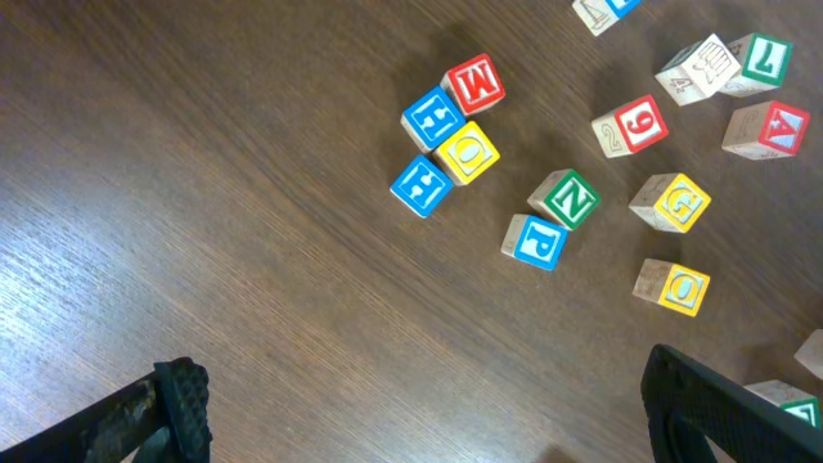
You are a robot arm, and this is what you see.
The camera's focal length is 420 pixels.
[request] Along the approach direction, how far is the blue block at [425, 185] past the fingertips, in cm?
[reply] 18.6 centimetres
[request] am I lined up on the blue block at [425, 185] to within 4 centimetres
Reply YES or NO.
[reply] YES
